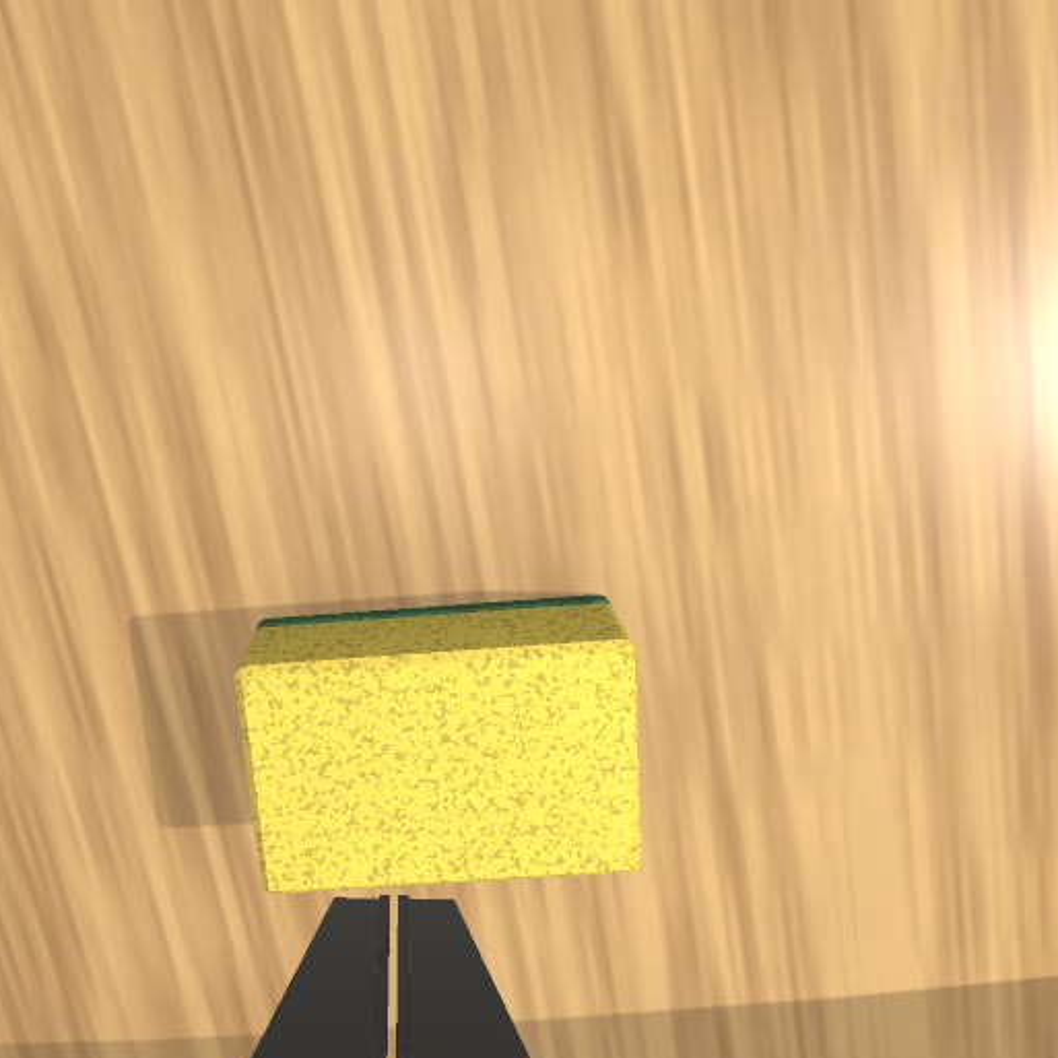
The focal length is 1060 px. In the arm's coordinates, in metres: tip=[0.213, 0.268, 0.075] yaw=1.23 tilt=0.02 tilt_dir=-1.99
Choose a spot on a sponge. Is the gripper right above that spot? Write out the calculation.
Sponge: pixel (442, 745)
Where the gripper would land: (408, 596)
Gap right in the picture: about 0.008 m
Gap up in the picture: about -0.024 m
Picture right, in the arm's axes = (cos(yaw), sin(yaw)) = (cos(1.23), sin(1.23)) = (0.334, 0.942)
Picture up, in the arm's axes = (-sin(yaw), cos(yaw)) = (-0.942, 0.334)
Move = gap right * picture right + gap up * picture up = 0.008 * (0.334, 0.942) + (-0.024) * (-0.942, 0.334) = (0.025, 0.000) m
Goal = tip + move = (0.213, 0.268) + (0.025, 0.000) = (0.238, 0.268) m
Distance to move = sqrt(0.025^2 + 0.000^2) = 0.025 m
Lined up (within 0.02 m)? 0.025 >= 0.02, so no
